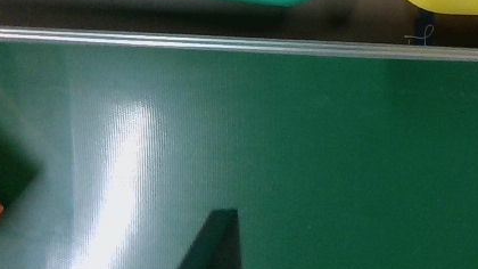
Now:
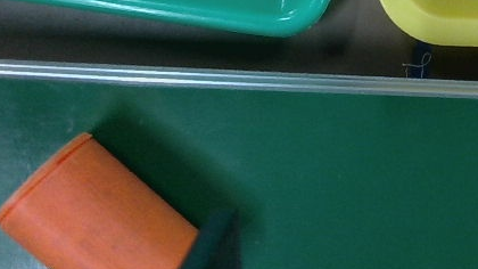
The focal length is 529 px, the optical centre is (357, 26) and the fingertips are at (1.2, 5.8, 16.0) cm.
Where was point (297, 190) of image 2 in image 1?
[297, 161]
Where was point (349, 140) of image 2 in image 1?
[352, 105]
